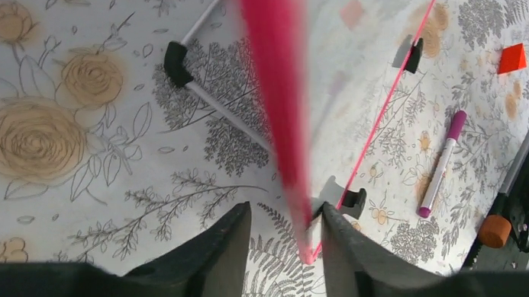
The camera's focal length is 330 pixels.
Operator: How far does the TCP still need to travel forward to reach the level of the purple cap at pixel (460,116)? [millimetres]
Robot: 205mm
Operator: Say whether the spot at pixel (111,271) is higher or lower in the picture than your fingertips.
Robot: Lower
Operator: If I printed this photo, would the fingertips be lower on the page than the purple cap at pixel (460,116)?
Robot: Yes
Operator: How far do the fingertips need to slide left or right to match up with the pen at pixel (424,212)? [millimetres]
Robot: 137mm right
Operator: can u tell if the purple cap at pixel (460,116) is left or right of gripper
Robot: Right
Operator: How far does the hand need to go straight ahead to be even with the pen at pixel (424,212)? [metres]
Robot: 0.095m
